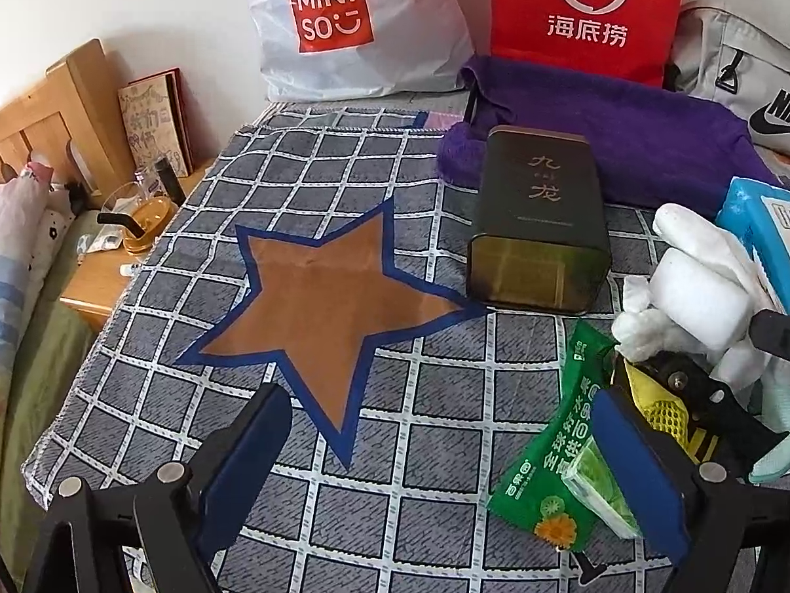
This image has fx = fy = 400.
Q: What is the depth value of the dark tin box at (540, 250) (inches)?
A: 8.3 in
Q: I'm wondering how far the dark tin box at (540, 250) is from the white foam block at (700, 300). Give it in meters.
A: 0.089 m
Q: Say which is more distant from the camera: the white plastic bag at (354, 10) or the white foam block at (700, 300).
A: the white plastic bag
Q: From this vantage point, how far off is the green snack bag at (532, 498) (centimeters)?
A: 17.1 cm
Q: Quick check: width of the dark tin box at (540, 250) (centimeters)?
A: 7.5 cm
